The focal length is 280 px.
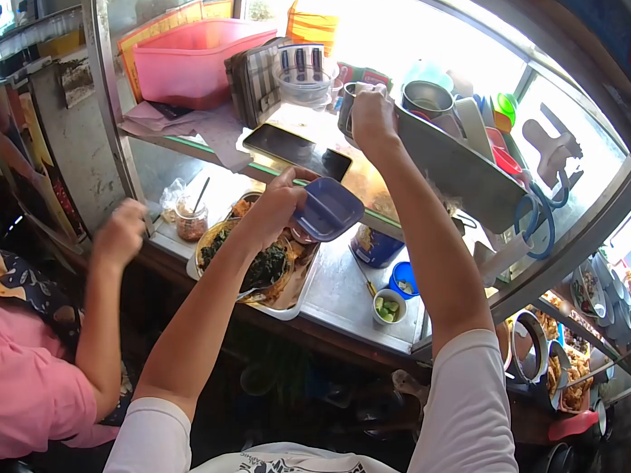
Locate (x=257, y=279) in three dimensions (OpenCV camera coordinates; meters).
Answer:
(-0.126, 0.094, 0.597)

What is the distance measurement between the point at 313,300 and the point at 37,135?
2.473 feet

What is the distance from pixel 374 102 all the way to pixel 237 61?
0.21 metres

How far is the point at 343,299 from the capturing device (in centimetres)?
69.0

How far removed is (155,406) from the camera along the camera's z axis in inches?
8.10

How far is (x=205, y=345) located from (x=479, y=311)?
0.30 metres

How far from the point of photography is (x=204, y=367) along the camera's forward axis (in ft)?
0.92

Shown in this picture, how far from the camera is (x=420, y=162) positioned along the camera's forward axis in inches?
16.14

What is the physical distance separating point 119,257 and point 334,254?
21.07 inches

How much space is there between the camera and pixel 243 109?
411 mm

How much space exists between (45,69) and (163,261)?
61.3 cm

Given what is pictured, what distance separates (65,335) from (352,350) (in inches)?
24.47

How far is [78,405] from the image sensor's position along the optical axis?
210 mm

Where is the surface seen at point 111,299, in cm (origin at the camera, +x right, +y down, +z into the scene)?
(-31.7, 9.9, 34.4)

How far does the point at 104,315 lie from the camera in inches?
12.55

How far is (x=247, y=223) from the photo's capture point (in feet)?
0.98

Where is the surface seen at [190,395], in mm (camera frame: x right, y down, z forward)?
(-138, 184, 260)

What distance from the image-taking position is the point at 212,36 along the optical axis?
1.734 feet
